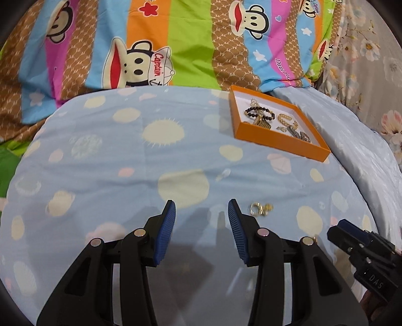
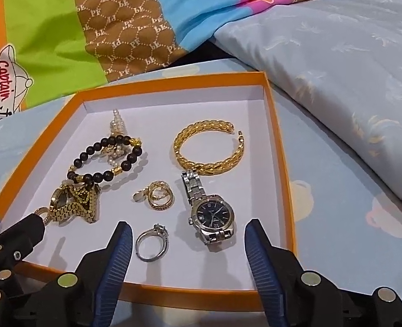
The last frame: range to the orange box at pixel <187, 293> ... 12 cm.
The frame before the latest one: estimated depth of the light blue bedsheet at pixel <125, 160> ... 17 cm.
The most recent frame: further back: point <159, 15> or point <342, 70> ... Point <159, 15>.
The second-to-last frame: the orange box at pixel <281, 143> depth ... 23 cm.
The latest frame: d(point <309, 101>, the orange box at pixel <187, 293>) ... 19 cm.
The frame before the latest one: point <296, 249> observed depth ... 6 cm.
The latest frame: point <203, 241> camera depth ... 16 cm.
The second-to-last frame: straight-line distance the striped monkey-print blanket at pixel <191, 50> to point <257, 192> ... 45 cm.
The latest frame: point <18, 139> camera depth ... 29 cm.
